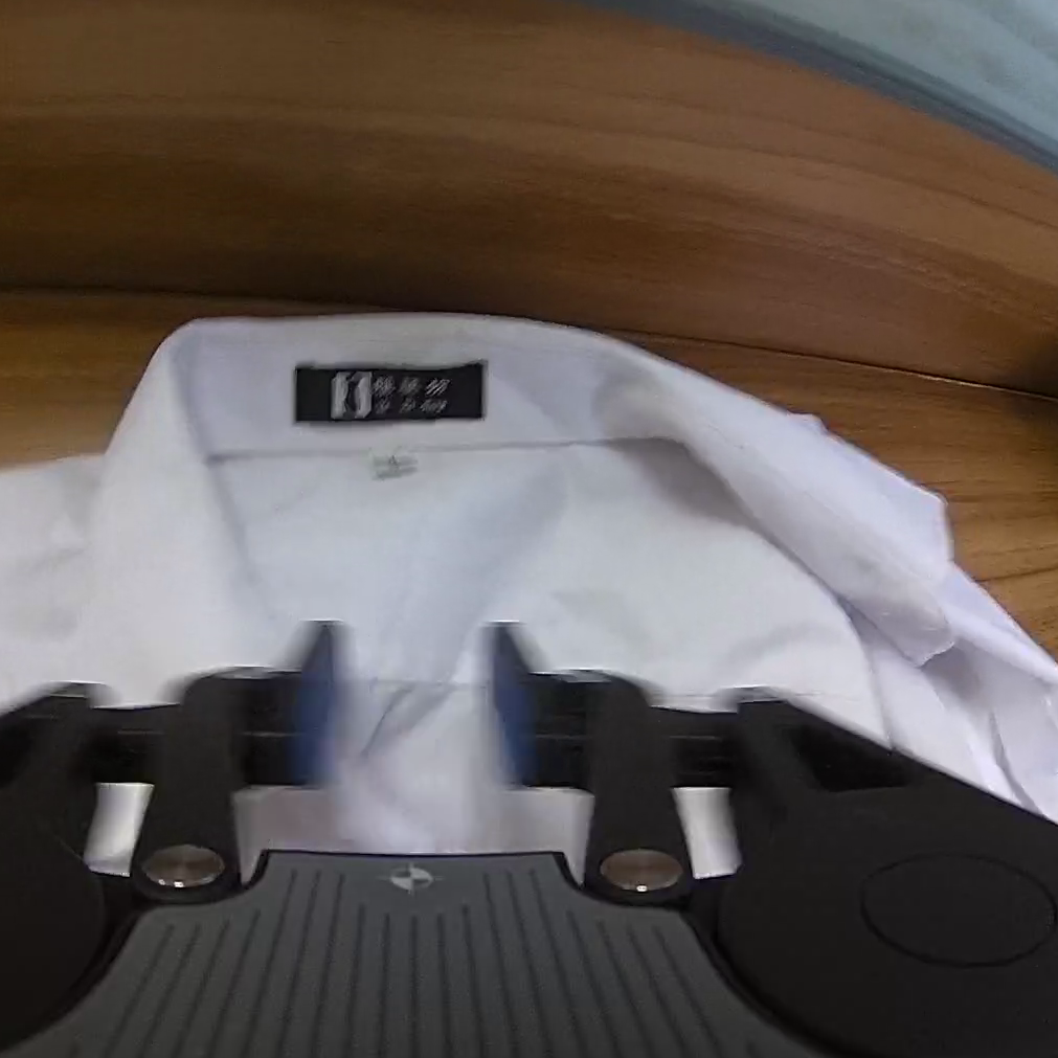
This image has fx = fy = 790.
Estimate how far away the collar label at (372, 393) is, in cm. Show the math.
Actual span ~ 5.8 cm
Edge pixels: (293, 395), (483, 392)
Span in the image = sqrt((483 - 293)**2 + (395 - 392)**2) = 190 px
Distance = focal length * actual span / span in the image = 790 * 5.8 / 190 = 24.1 cm
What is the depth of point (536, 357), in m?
0.241
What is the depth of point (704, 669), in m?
0.212
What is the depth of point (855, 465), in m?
0.224
